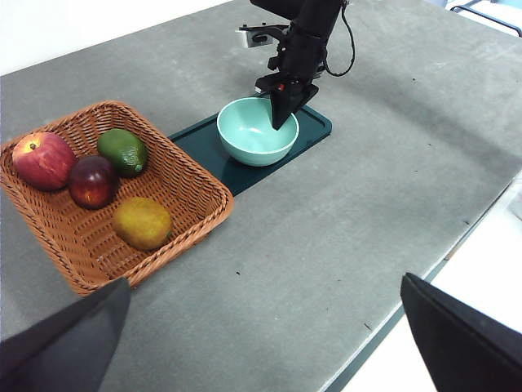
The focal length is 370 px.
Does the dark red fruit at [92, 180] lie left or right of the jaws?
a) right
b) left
b
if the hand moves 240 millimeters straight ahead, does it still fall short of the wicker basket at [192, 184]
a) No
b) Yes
b
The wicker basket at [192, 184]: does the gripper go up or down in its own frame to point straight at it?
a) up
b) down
b
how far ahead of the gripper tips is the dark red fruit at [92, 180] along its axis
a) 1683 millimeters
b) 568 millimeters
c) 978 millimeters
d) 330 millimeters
d
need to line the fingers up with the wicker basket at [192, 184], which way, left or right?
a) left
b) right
a
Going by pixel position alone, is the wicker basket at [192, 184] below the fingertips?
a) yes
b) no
b
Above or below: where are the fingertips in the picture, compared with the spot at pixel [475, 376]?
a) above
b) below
a
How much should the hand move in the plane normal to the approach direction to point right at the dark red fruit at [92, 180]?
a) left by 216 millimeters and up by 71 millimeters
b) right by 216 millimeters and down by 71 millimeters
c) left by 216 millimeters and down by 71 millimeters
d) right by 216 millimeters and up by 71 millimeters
c
